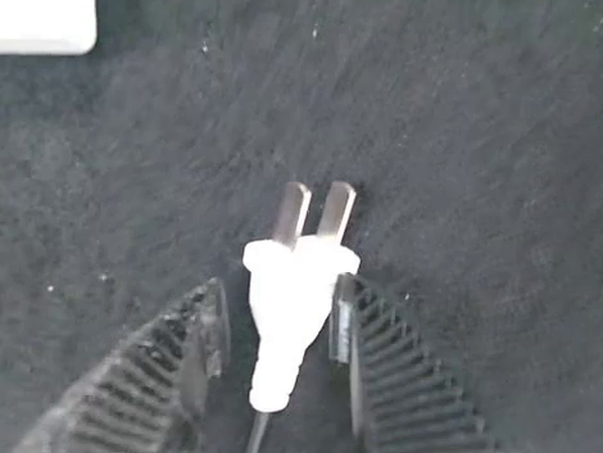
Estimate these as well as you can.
Weighing the spot at pixel (110, 163) against the spot at pixel (122, 412) for camera distance, the nearer is the spot at pixel (122, 412).
The camera is separated from the spot at pixel (155, 150) by 12.2 cm.
In the real scene, the spot at pixel (110, 163) and the spot at pixel (499, 222) are separated by 8.9 cm, point to point.
